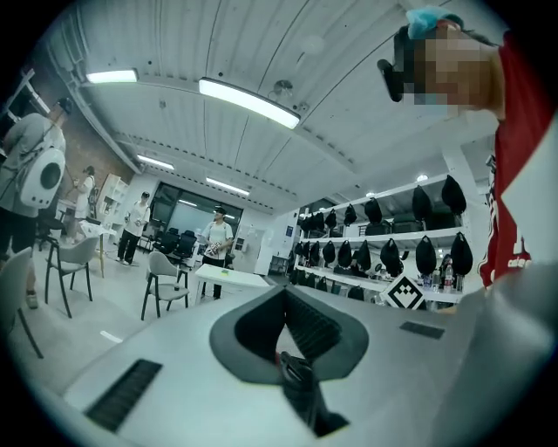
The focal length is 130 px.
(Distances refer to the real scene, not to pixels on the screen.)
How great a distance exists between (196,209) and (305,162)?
3918 mm

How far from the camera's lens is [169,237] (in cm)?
334.5

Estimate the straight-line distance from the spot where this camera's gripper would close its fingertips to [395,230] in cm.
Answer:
147.1

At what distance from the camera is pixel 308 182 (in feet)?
10.154

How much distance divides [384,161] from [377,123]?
28.25 inches

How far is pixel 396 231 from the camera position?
105.3 cm

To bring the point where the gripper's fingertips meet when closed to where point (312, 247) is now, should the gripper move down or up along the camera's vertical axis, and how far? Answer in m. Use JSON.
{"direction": "down", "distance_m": 0.293}

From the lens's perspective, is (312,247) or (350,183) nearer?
(312,247)

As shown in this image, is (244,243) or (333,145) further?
(244,243)

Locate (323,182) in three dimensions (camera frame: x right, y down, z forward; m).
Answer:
(0.978, -0.907, 2.917)

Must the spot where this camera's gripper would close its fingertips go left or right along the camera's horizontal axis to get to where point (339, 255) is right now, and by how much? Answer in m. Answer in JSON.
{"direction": "right", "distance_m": 0.592}

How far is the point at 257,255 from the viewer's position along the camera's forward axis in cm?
451.9

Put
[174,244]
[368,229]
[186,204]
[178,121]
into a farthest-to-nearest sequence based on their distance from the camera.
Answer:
[186,204] → [174,244] → [178,121] → [368,229]

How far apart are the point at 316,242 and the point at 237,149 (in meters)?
2.317

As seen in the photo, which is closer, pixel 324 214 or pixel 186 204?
pixel 324 214

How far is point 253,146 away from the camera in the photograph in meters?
2.259

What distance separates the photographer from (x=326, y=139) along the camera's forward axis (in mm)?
1782

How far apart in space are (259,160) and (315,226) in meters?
1.844

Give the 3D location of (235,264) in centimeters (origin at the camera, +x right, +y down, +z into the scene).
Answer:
(-156.3, 146.9, 422.9)

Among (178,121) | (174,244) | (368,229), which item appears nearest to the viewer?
(368,229)

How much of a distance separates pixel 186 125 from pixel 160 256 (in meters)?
2.336

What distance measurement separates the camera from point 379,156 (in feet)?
5.792

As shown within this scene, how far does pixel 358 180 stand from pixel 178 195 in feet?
17.902

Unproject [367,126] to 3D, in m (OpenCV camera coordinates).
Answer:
(1.156, -1.293, 1.358)

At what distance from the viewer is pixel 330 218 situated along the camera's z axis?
63.15 inches

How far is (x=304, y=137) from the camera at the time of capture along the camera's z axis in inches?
65.10

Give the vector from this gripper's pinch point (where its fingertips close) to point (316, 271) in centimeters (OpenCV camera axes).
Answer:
(42.2, 57.6, 145.7)
